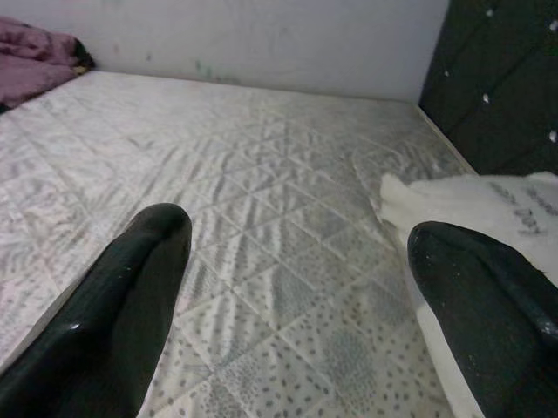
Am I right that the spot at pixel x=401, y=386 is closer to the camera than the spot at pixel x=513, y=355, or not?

no

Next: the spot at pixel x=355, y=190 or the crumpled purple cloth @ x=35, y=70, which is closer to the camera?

The spot at pixel x=355, y=190 is closest.

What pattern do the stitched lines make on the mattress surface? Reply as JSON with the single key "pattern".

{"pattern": "diamond quilting"}

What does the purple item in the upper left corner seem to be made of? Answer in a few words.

Soft fabric

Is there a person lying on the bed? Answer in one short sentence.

No, nobody is lying on the bed.

